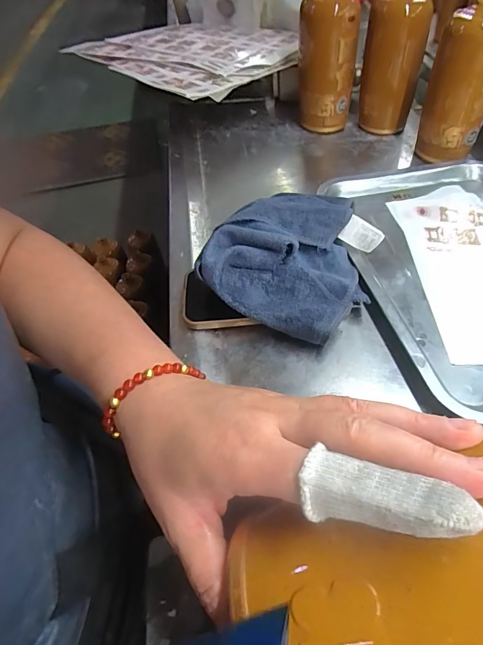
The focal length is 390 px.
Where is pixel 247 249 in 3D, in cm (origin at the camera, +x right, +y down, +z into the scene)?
(0.8, -6.3, 34.1)

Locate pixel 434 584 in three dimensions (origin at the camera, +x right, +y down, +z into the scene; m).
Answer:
(0.064, 0.086, 0.118)

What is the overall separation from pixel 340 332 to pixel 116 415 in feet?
0.71

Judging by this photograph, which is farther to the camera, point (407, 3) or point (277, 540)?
point (407, 3)

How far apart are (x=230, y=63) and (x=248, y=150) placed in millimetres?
143

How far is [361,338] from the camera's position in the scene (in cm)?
35.1

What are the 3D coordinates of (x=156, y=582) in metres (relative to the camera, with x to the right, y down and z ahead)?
(-0.047, 0.151, 0.229)

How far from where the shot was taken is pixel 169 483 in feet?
0.58

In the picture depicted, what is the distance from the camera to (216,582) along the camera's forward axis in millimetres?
160

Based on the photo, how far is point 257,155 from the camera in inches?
23.43

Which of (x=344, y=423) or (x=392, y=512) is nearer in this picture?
(x=392, y=512)

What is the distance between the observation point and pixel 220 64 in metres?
0.61

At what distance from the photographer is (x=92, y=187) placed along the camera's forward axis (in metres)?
2.17

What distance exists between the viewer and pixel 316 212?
36.7 centimetres

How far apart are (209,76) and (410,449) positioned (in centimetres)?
62.3

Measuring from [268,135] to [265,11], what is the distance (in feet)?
1.04

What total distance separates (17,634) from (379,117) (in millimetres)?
691

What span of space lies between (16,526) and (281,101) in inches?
29.80

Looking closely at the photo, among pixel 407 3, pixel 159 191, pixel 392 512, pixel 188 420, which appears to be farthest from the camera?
pixel 159 191

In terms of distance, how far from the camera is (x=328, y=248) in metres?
0.37

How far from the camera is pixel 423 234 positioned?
1.440ft

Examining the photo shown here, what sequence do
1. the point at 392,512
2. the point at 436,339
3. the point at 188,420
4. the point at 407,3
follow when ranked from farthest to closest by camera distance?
1. the point at 407,3
2. the point at 436,339
3. the point at 188,420
4. the point at 392,512
